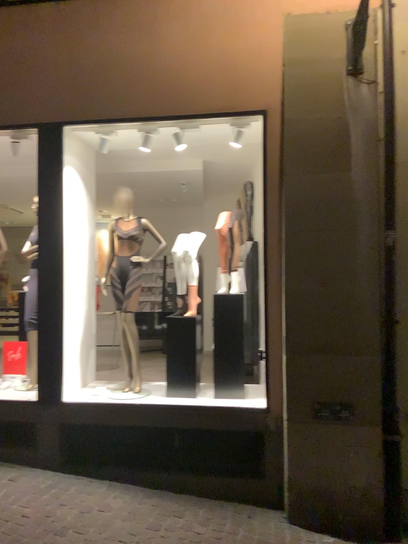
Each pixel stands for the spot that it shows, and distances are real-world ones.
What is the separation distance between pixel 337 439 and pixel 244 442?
0.81 metres

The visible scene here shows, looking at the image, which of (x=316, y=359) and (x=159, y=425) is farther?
(x=159, y=425)

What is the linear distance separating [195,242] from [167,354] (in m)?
1.04

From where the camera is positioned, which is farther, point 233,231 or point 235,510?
point 233,231

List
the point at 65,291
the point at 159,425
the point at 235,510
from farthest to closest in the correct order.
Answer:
the point at 65,291 > the point at 159,425 > the point at 235,510

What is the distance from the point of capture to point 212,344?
387cm

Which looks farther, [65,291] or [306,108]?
[65,291]

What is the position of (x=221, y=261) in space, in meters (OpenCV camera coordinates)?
(0.16, -0.04, 4.11)

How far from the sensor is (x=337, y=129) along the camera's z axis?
11.5 ft

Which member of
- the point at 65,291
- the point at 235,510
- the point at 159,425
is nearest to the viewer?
the point at 235,510

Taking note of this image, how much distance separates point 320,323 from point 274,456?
3.66ft

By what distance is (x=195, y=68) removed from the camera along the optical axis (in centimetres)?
373

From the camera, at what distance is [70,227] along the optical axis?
4113 millimetres

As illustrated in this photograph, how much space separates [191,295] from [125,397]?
3.41ft

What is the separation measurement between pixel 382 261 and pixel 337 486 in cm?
170

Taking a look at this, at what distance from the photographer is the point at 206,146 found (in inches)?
179

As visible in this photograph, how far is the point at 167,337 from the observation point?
3.95 metres

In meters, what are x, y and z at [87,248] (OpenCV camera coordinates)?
(-1.15, -0.17, 4.49)

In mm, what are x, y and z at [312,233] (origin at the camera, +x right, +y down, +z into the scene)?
(843, -249, 3480)

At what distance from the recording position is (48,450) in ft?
12.5

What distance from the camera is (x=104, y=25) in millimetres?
3863

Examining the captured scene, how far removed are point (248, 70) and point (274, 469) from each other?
3.19 m

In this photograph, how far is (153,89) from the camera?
12.4 feet
